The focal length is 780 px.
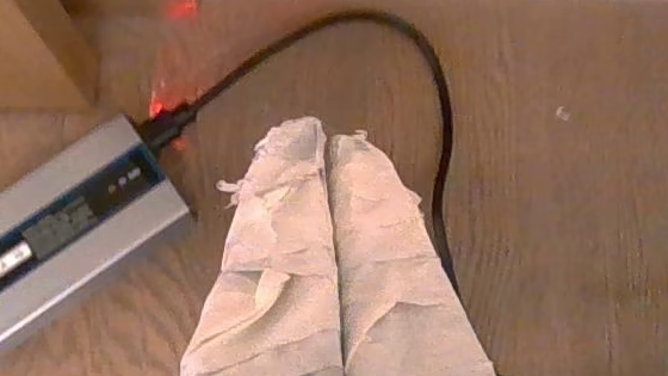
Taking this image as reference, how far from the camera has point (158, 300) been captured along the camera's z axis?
62.8cm

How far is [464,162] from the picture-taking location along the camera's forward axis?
26.63 inches

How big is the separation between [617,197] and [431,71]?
0.189 metres

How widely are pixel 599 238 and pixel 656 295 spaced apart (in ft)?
0.210

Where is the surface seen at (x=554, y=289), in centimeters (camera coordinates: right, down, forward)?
(17.7, 8.3, 66.3)

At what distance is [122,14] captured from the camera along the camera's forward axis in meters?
0.672

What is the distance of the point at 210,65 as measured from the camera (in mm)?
671

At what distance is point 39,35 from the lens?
0.480 m

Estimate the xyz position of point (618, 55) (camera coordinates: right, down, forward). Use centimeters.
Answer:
(24.4, -11.6, 71.0)

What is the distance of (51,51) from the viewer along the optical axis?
0.506 m

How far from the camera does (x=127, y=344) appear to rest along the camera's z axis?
618 mm

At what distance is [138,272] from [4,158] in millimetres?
154

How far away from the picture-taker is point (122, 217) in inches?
23.08

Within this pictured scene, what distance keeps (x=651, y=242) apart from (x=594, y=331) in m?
0.090

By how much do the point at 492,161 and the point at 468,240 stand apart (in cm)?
7.1

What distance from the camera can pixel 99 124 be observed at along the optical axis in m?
0.649

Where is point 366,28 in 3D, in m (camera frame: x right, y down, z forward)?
(0.025, -0.141, 0.692)

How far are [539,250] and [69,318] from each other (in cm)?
39.3
